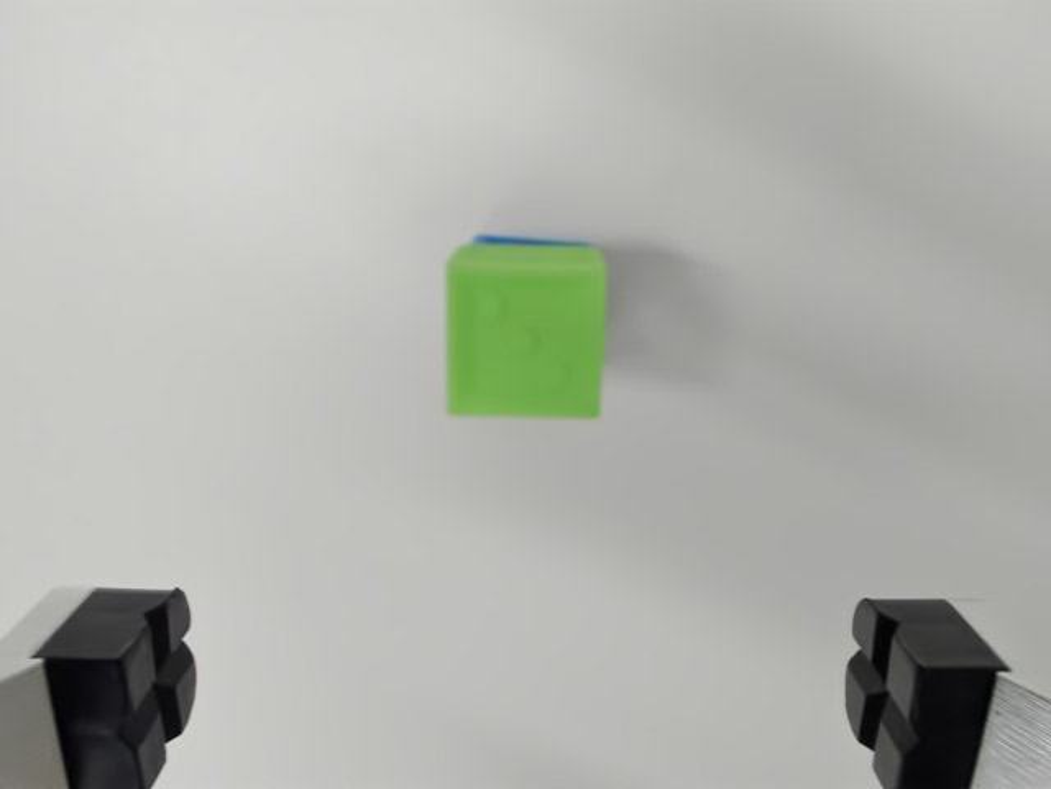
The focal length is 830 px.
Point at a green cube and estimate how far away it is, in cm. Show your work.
Location: (527, 303)
Opposite edges: (449, 330), (603, 330)
Size in pixels = 603 − 449 = 154 px
True size ≈ 5.3 cm
Distance from the camera = focal length × true size / size in pixels = 830 × 5.3 / 154 = 28.6 cm
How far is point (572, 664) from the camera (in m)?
0.436
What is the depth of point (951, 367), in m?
0.391
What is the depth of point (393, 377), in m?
0.393
